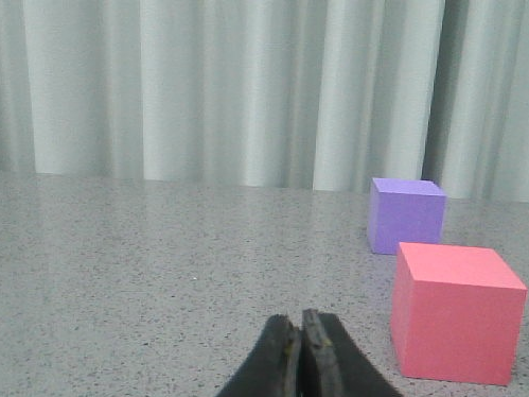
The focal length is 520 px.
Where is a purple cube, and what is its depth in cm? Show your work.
Pixel: (406, 207)
Edge pixels: (368, 215), (443, 219)
Size in pixels = sqrt((443 - 368)^2 + (219 - 215)^2) = 75 px
True size: about 6.9 cm
Depth = focal length * true size / size in pixels = 520 * 6.9 / 75 = 47.8 cm
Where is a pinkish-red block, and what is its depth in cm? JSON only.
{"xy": [458, 294], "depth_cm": 28.1}
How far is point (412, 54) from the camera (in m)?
0.672
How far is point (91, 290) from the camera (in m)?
0.382
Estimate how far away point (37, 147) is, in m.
0.690
